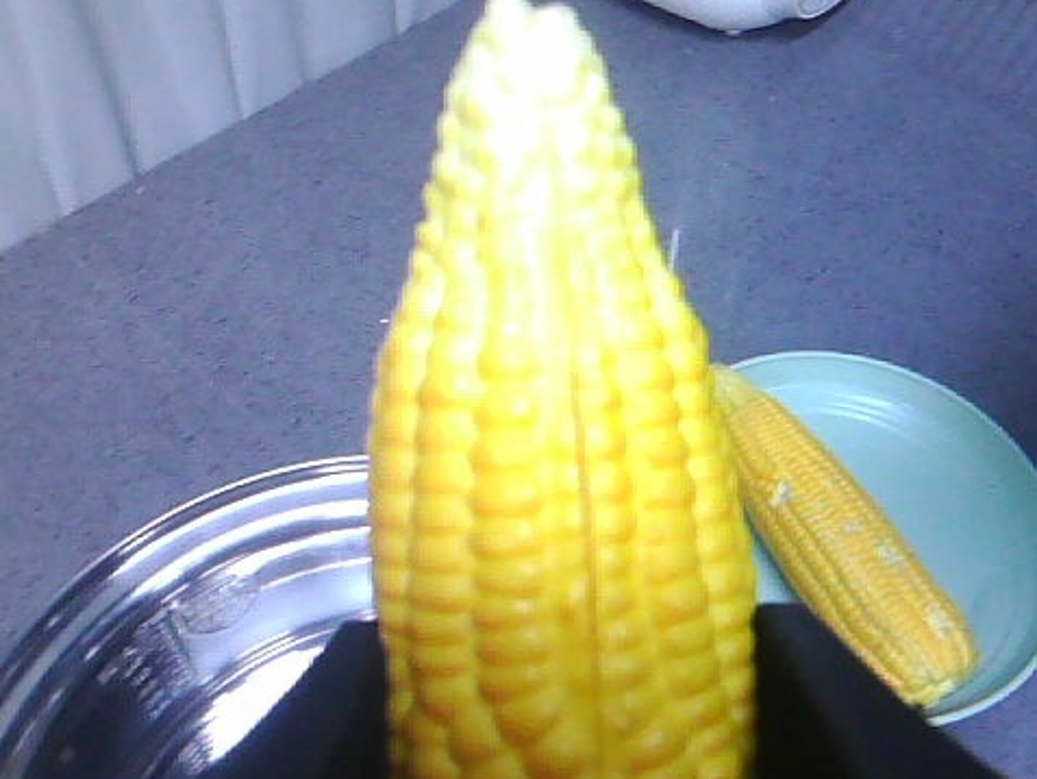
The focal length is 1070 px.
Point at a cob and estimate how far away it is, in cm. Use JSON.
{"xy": [564, 577], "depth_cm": 9.7}
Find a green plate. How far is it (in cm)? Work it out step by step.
Pixel: (946, 471)
Endpoints: (852, 356), (1028, 676)
Span in pixels = sqrt((1028 - 852)**2 + (676 - 356)**2) = 365 px
Real span ~ 16.8 cm
Depth = focal length * real span / span in pixels = 1070 * 16.8 / 365 = 49.2 cm
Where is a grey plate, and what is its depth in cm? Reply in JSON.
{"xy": [179, 638], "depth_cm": 38.2}
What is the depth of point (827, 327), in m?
0.588
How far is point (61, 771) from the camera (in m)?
0.344
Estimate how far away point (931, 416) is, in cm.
51.4
